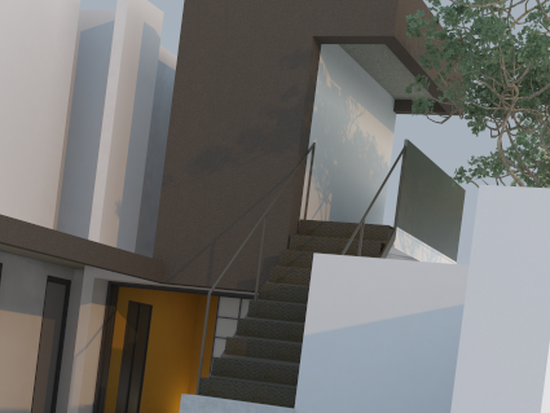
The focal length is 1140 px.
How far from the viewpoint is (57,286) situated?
51.0 ft

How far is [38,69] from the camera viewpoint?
14.9 meters

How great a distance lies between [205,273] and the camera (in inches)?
545

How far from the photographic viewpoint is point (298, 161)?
1368 centimetres

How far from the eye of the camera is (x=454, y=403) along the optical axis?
6294mm

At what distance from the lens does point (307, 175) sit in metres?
14.0

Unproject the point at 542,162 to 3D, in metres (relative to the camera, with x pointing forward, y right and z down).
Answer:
(13.55, 3.09, -0.49)

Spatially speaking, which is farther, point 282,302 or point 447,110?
point 447,110

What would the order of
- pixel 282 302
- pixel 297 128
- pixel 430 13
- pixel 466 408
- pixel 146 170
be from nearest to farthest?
pixel 466 408
pixel 282 302
pixel 297 128
pixel 430 13
pixel 146 170

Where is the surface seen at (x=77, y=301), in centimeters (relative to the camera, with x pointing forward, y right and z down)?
(1573, -274, 129)

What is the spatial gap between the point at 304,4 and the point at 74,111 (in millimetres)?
4031

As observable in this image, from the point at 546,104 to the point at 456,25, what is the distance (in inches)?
51.6

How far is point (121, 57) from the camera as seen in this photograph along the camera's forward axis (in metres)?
15.2

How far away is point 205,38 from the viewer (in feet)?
47.2

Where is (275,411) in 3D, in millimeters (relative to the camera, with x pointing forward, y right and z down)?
(10765, 5, 1939)

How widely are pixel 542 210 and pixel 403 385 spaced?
451 centimetres

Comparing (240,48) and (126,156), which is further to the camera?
(126,156)

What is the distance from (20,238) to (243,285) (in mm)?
3252

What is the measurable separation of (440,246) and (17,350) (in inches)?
228

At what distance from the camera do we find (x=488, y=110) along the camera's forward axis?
12.9 meters

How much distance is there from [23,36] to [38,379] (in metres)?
4.44

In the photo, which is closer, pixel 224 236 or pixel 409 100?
pixel 224 236

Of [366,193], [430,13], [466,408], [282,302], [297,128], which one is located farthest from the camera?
[366,193]
